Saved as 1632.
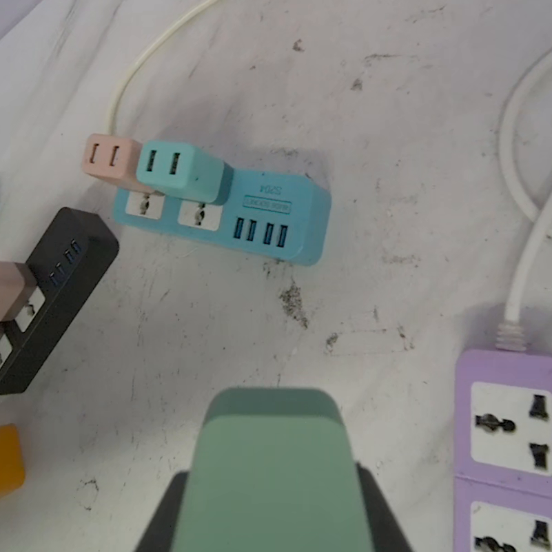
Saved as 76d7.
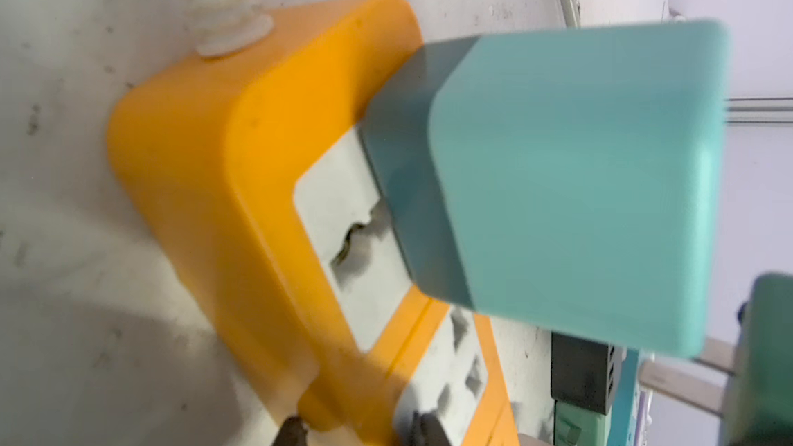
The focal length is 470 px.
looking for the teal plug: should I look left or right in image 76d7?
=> right
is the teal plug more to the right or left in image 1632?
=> left
